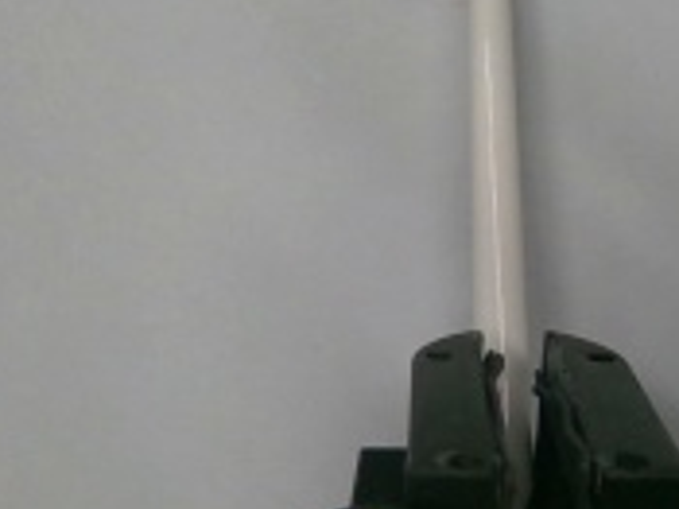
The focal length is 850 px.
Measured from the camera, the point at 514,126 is 13.1 centimeters away.
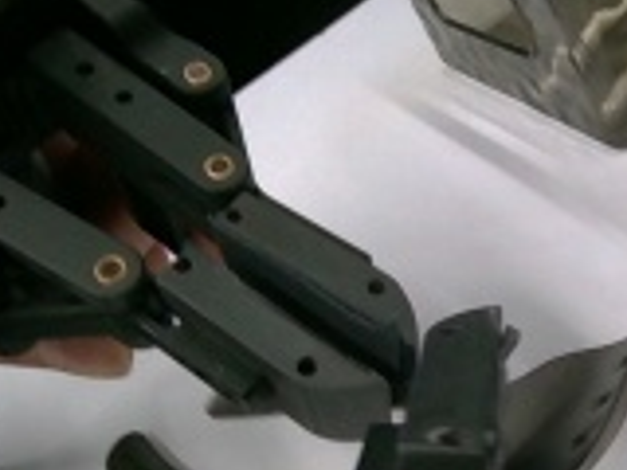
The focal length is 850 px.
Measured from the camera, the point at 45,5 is 18.0 centimeters away.
